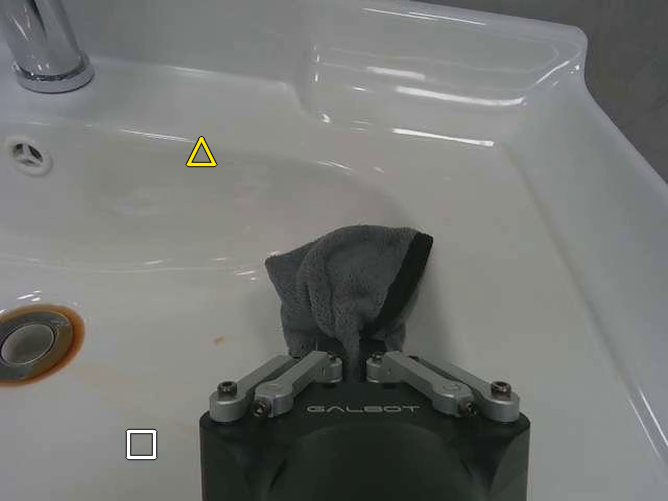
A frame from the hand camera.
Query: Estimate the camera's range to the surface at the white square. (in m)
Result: 0.258
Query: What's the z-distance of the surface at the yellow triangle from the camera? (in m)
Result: 0.283
